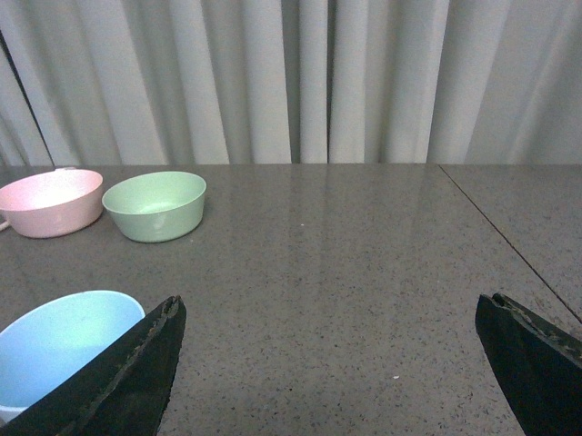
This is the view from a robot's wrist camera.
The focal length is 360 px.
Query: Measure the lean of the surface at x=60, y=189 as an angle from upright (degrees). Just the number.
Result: 30
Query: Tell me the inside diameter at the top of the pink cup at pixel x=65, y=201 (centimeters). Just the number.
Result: 10.7
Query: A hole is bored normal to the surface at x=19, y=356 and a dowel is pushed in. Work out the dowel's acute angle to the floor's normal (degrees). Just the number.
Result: 76
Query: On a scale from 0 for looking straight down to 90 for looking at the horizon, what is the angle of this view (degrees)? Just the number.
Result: 61
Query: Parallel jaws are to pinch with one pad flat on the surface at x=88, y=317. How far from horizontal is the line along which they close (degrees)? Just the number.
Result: 10
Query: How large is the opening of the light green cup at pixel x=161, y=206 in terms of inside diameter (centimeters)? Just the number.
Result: 11.5
